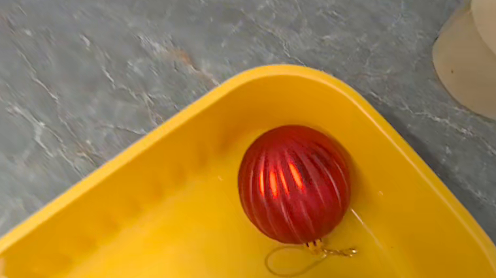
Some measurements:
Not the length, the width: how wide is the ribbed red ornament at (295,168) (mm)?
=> 54 mm
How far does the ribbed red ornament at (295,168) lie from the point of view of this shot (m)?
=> 0.210 m
